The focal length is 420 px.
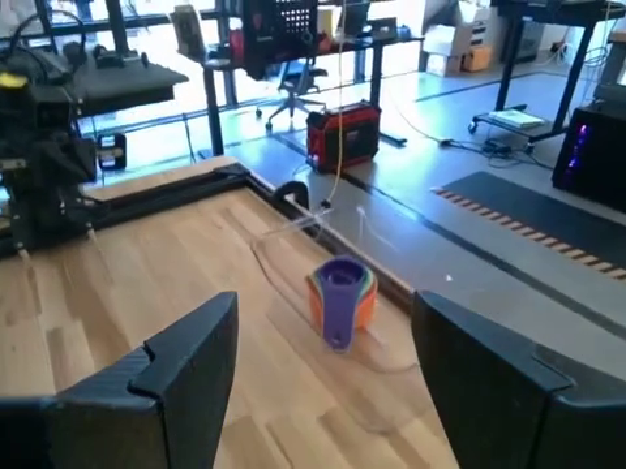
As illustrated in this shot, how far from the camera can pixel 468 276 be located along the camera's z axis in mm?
1997

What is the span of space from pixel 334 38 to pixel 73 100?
2405mm

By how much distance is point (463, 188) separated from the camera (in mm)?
2760

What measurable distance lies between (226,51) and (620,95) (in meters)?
2.32

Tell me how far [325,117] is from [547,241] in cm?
155.7

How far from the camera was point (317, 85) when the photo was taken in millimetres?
3770

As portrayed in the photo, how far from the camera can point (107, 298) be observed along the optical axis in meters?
0.58

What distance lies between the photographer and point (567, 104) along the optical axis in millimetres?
3301

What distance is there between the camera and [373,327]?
1.776ft

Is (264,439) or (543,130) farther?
(543,130)

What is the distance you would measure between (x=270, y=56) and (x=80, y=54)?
1.29 metres

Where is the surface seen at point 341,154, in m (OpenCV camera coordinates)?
(0.193, -0.566, 2.999)

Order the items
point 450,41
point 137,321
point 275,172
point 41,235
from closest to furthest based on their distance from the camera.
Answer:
1. point 137,321
2. point 41,235
3. point 275,172
4. point 450,41

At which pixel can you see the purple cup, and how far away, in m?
(339, 275), 0.522 m

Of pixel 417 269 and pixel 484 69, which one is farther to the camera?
pixel 484 69

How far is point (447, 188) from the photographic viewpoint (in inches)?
108.78

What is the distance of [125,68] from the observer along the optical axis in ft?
3.90

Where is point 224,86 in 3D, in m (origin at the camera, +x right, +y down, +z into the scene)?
(-0.791, -1.324, 3.731)
